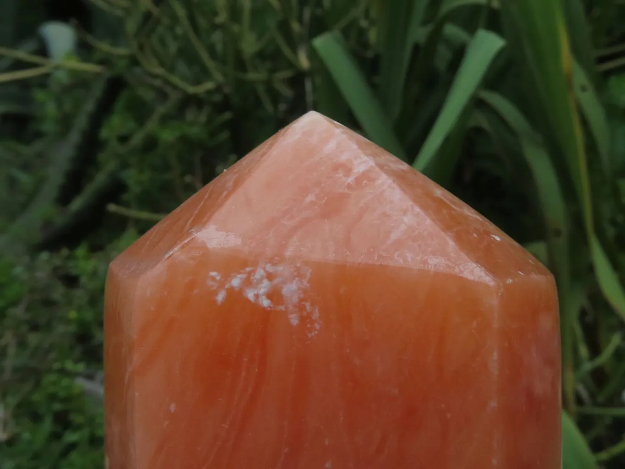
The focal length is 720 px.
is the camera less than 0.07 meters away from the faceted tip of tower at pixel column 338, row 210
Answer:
no
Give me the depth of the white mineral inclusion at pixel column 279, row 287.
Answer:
0.096 meters, roughly.
